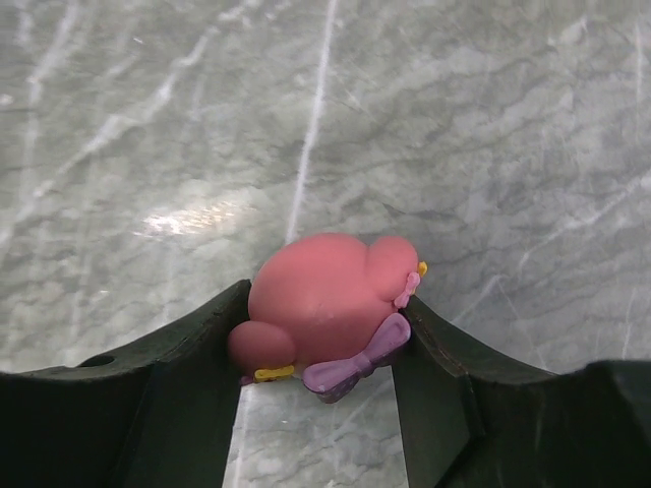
The actual distance between point (349, 73) and point (145, 223) is close to 9.8 cm.
Point (415, 349) appears at a camera distance of 9.7 cm.
Point (349, 73) has a depth from the camera of 15.4 cm.
The distance between the lens and point (141, 281) is 15.6 cm.
By my estimate, point (310, 21) is 15.3 cm from the camera.
In camera coordinates, point (34, 237) has a depth of 15.4 cm.
As the crow flies, point (141, 281) to point (34, 237) is 4.5 cm.
